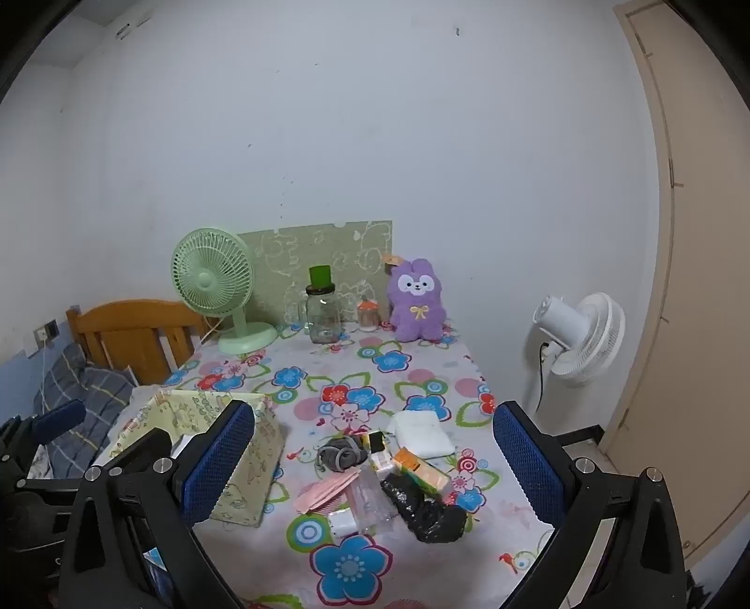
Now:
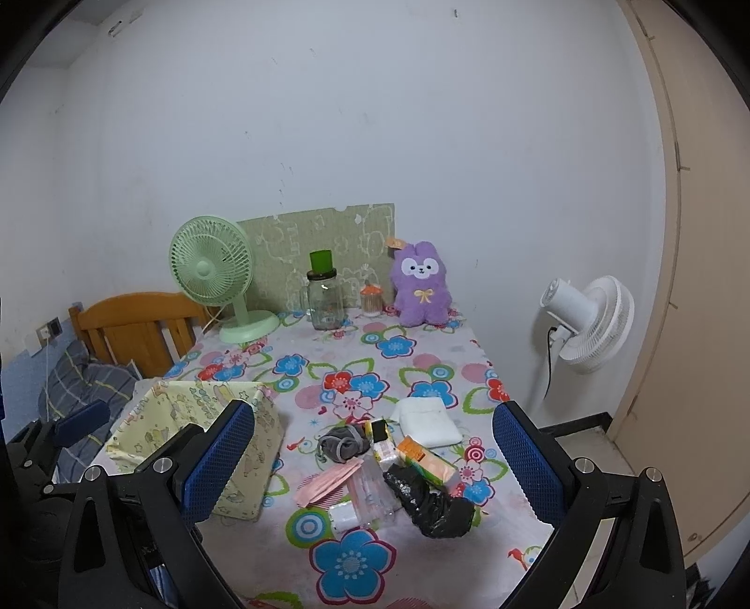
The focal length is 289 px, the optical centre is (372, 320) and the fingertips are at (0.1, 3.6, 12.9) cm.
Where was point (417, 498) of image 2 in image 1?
[412, 505]
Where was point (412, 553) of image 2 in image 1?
[408, 557]
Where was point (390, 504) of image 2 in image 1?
[387, 510]
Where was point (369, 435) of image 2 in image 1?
[367, 446]
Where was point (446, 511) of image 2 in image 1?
[439, 517]
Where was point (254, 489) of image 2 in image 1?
[256, 496]
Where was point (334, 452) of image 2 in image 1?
[333, 461]
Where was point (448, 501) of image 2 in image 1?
[442, 508]
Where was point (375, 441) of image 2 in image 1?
[372, 452]
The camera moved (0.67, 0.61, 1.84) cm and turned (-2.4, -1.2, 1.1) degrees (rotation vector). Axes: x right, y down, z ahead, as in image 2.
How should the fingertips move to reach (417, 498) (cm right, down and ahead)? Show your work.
Same point in image 1: (412, 505)
Lens distortion: too large to triangulate
Estimated depth: about 23.9 cm
Right of the camera: about 4.3 cm
Down from the camera: about 17.1 cm
Offset = (right, down, depth) - fingertips = (4.3, 17.1, 23.9) - (0.1, 3.6, 12.9) = (4.2, 13.5, 11.0) cm
Between the fingers? no
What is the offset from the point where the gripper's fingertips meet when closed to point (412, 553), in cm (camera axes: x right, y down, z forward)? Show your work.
Same point in image 1: (408, 557)
Lens distortion: too large to triangulate
Estimated depth: about 21.4 cm
Right of the camera: about 3.9 cm
Down from the camera: about 22.8 cm
Offset = (right, down, depth) - fingertips = (3.9, 22.8, 21.4) - (0.1, 3.6, 12.9) = (3.8, 19.2, 8.5) cm
Between the fingers? no
